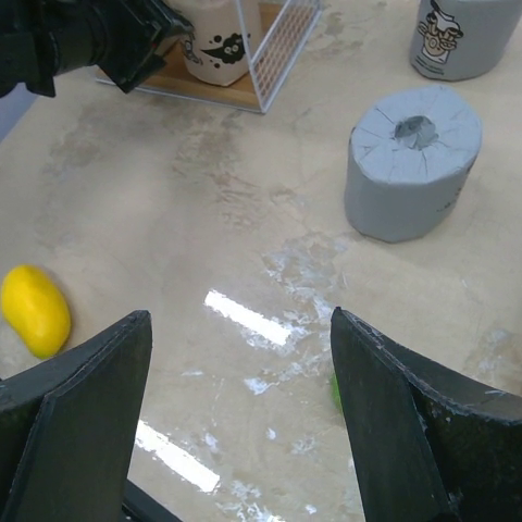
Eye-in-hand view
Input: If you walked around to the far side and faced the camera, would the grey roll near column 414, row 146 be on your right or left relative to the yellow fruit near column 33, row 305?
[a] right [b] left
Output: b
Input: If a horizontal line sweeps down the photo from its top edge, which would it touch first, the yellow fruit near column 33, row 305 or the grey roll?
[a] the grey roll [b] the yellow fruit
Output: a
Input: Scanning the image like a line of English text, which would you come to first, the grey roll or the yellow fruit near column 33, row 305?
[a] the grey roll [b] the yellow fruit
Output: b
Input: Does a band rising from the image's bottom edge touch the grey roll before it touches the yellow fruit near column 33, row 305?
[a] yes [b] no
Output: b
